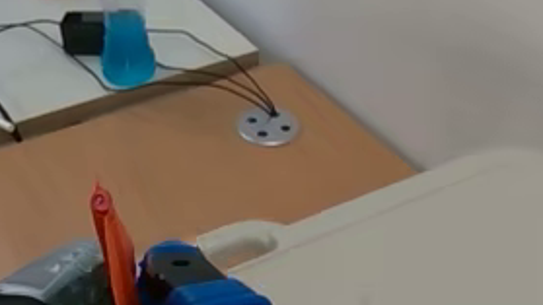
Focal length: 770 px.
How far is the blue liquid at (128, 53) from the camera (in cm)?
93.2
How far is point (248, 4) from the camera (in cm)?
105.2
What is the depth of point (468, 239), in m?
0.46
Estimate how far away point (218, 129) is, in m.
0.92
